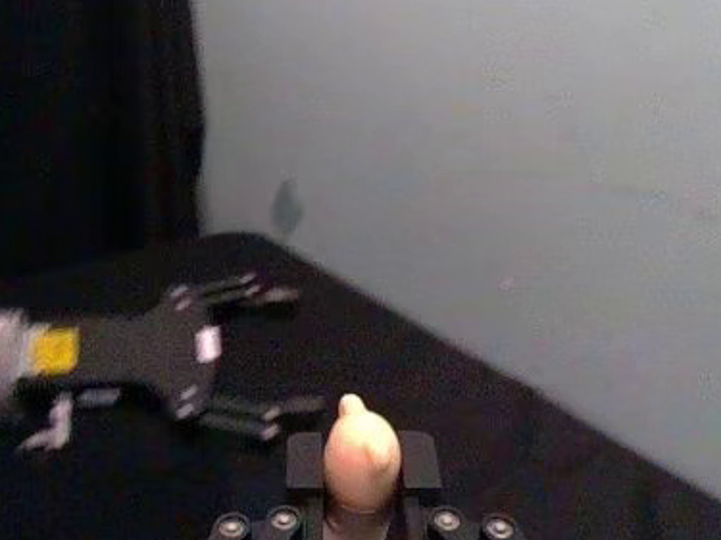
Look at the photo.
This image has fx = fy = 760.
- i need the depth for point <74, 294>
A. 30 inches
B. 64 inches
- A.
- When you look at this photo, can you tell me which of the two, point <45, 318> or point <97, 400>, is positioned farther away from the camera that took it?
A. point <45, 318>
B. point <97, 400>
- A.
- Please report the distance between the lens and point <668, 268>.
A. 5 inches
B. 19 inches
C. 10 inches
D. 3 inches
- B.
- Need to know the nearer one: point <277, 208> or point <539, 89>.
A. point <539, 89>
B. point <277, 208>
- A.
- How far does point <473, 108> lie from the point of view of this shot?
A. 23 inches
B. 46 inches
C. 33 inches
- A.
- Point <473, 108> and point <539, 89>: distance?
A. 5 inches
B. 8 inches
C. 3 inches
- C.
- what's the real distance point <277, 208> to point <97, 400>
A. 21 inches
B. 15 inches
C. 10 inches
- A.
